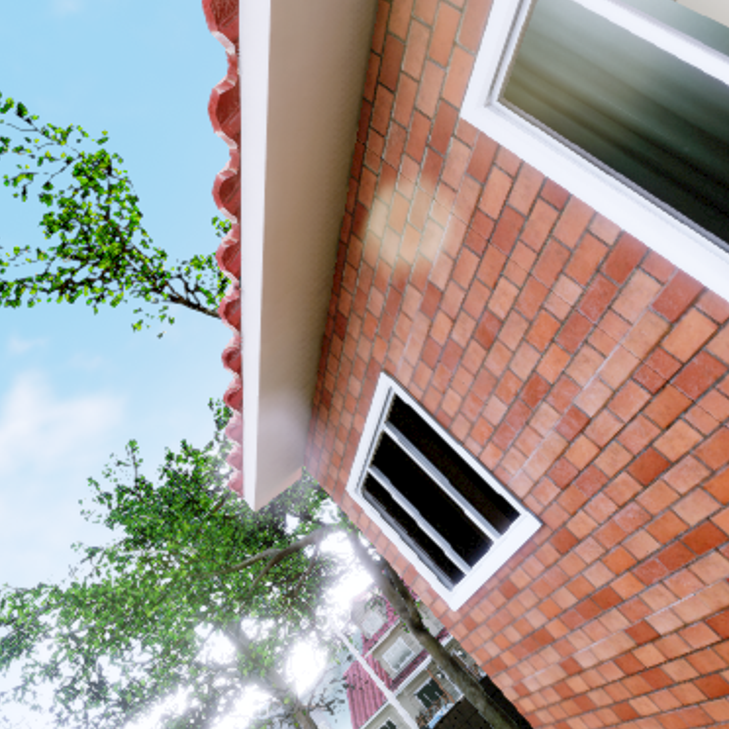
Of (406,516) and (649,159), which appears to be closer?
(649,159)

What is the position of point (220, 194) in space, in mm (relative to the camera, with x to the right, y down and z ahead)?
(-796, -942, 3379)

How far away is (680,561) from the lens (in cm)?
317

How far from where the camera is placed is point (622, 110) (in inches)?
92.7

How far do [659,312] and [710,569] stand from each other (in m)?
1.36

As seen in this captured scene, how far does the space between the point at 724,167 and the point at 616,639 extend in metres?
2.93

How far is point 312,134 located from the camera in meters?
3.03

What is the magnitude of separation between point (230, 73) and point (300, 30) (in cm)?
40

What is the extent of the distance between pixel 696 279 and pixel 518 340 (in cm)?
102

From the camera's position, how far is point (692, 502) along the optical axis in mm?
2918

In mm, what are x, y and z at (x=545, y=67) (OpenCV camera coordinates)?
(729, -1205, 2481)

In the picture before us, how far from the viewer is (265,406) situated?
4.89m

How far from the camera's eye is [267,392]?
4.74 metres

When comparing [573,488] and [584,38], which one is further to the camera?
[573,488]

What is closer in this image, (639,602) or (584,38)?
(584,38)

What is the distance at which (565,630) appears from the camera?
4.33 m

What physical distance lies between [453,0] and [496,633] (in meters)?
4.54

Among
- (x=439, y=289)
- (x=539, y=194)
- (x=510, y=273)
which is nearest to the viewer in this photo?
(x=539, y=194)

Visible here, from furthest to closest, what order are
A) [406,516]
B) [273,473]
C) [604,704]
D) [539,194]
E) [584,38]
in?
[273,473], [406,516], [604,704], [539,194], [584,38]

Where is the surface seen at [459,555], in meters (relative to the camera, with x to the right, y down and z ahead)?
(0.78, 1.56, 5.31)

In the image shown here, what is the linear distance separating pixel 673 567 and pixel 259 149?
2892 millimetres

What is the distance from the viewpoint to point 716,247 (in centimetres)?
222

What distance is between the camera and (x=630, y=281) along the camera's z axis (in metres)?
2.54
